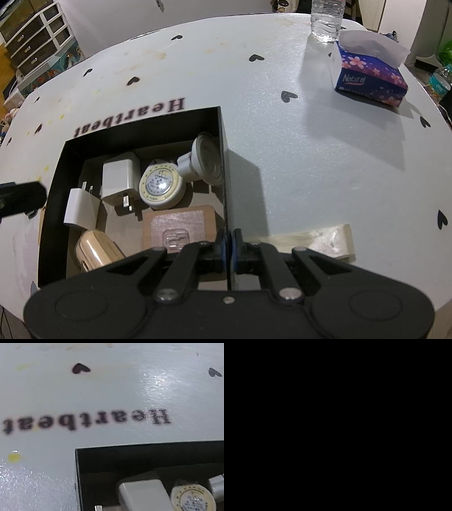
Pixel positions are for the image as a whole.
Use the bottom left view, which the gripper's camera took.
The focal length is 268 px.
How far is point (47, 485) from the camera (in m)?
0.28
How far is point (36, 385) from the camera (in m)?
0.35
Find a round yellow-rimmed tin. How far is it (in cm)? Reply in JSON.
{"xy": [192, 504], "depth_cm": 27.9}
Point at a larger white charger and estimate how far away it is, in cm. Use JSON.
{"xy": [143, 502], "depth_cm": 25.8}
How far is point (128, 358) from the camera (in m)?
0.42
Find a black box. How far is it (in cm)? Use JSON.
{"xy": [167, 445], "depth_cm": 25.6}
